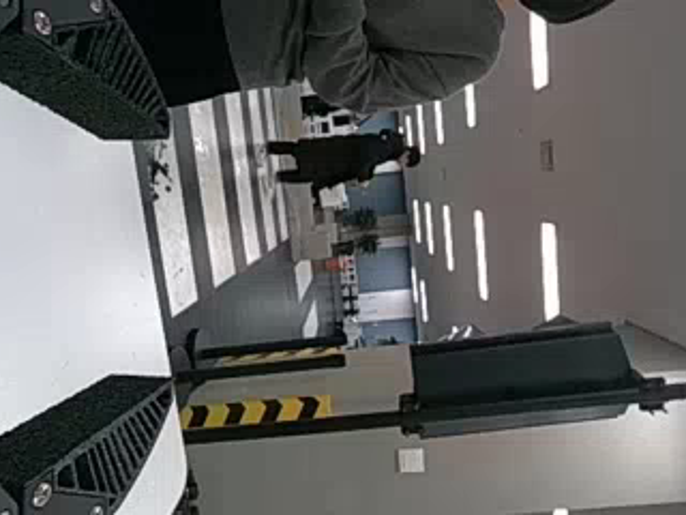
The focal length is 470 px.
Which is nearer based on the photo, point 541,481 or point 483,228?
point 541,481

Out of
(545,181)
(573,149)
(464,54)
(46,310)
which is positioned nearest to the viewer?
(46,310)

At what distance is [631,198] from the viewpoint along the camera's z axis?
2.825 m

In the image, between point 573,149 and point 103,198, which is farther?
point 573,149

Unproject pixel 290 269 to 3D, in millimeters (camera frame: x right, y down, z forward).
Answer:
(-715, 162, 6359)

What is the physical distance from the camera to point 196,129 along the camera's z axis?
308.6cm

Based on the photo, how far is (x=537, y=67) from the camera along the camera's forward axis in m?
3.956

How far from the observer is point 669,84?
7.844 ft

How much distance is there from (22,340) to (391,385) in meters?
2.231

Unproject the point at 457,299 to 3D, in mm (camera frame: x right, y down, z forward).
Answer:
(2046, 748, 8329)

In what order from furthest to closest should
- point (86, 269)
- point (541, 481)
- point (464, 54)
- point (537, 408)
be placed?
point (541, 481) → point (537, 408) → point (464, 54) → point (86, 269)

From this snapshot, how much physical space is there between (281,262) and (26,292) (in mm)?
5298

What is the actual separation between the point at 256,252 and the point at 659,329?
10.613 feet

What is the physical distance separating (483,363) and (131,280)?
1.300 meters

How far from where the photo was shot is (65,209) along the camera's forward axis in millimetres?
466

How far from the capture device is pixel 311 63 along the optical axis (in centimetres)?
81.8

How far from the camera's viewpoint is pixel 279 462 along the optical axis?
7.760ft

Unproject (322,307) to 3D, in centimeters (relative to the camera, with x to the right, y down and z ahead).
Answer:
(-39.4, 97.6, 903.1)

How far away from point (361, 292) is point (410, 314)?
3.367ft

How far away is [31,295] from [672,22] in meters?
3.000

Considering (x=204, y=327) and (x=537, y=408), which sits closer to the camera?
(x=537, y=408)

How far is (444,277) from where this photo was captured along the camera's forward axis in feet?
27.331

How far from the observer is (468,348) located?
161.8 centimetres
